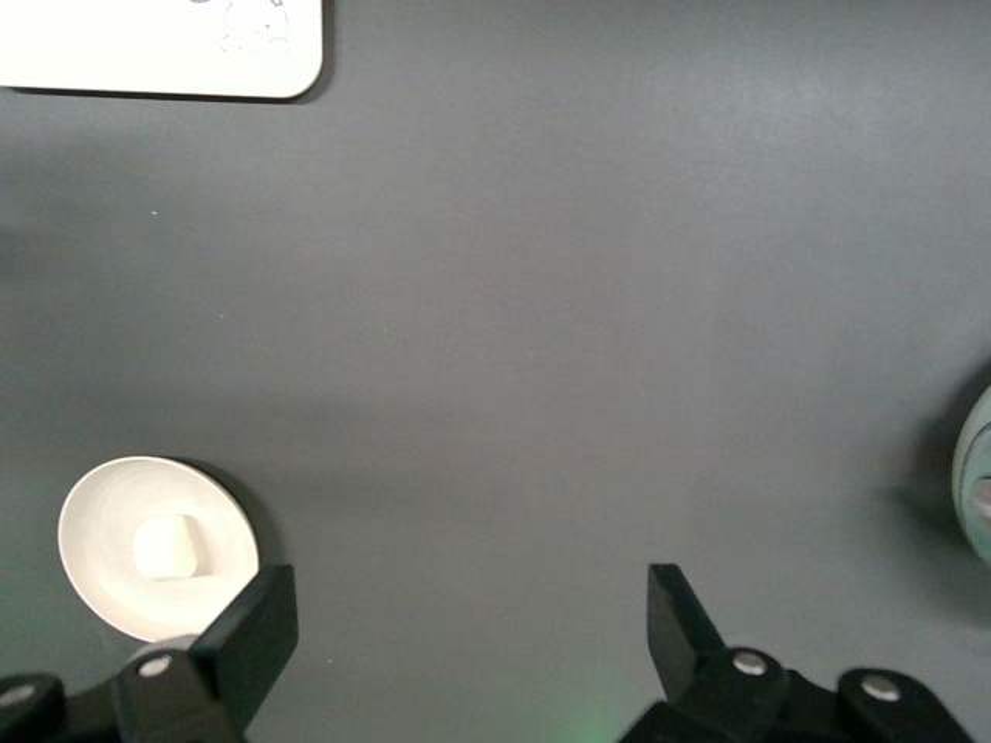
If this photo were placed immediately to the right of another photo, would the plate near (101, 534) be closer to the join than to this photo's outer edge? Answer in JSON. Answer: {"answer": "yes"}
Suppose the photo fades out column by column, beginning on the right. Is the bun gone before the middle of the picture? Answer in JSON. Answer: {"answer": "no"}
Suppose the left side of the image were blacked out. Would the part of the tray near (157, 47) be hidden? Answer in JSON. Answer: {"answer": "yes"}
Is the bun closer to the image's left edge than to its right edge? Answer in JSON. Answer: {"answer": "yes"}
